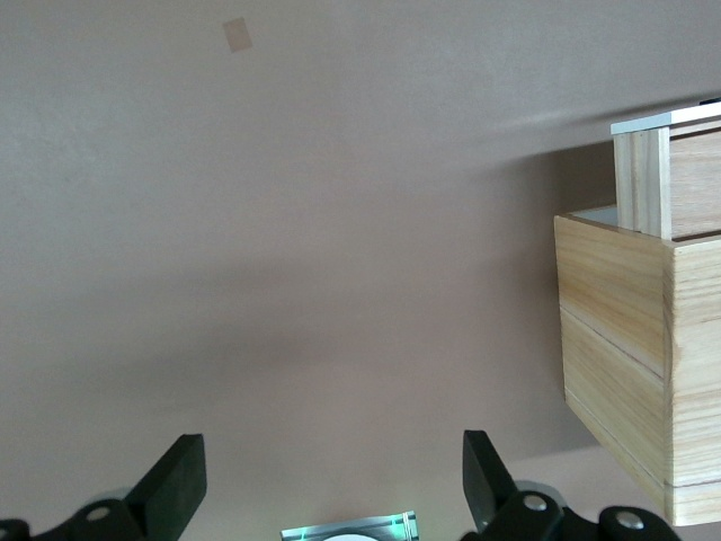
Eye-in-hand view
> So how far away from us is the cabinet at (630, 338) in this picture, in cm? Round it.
It's about 40 centimeters away.
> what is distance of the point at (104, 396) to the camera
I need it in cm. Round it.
About 56 centimeters.
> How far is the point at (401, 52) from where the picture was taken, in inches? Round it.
Its depth is about 18 inches.
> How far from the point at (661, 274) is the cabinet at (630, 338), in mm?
I get 83 millimeters.
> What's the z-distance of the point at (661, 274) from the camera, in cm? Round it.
The camera is 34 centimeters from the point at (661, 274).
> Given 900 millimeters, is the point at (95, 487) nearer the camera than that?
Yep.
